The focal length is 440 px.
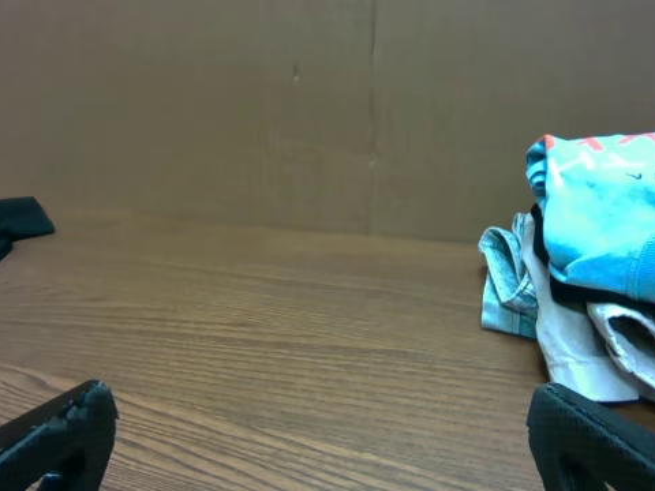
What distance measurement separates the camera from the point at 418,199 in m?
0.61

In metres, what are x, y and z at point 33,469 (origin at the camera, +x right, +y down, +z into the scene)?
(-0.047, 0.036, 0.069)

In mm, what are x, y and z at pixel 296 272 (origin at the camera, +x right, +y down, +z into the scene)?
(-38, 33, 550)

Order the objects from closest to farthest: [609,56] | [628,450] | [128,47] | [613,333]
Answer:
[628,450] → [613,333] → [609,56] → [128,47]

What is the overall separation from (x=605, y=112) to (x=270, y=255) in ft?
1.42

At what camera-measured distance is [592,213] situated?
0.33m

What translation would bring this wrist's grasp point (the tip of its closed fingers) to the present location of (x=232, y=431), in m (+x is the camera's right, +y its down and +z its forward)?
(-0.068, 0.103, 0.230)

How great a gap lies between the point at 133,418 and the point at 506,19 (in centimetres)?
53.3

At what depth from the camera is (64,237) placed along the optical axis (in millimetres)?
660

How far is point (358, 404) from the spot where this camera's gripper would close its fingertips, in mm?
270

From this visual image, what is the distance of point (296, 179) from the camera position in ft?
2.11

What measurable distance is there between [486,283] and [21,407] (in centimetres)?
44.2

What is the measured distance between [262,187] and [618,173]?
461mm

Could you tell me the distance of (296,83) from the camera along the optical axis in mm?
576

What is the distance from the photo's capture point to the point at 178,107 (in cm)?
64.1

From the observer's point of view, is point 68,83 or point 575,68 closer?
point 575,68

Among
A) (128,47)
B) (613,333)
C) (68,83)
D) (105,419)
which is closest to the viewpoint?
(105,419)

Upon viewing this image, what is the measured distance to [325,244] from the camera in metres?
0.62

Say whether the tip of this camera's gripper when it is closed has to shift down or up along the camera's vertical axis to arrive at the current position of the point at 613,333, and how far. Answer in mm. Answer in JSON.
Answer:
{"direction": "down", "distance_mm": 26}

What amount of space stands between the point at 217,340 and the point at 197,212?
0.35 metres

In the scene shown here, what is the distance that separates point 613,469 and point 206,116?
0.65 meters

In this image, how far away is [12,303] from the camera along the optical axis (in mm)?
491

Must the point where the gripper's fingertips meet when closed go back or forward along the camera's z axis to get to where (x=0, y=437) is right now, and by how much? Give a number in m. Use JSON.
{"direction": "back", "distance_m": 0.029}

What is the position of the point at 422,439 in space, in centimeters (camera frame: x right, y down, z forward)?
(6.8, 13.9, 31.6)

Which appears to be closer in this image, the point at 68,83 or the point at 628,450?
the point at 628,450

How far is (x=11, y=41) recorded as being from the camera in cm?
66.6

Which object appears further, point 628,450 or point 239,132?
point 239,132
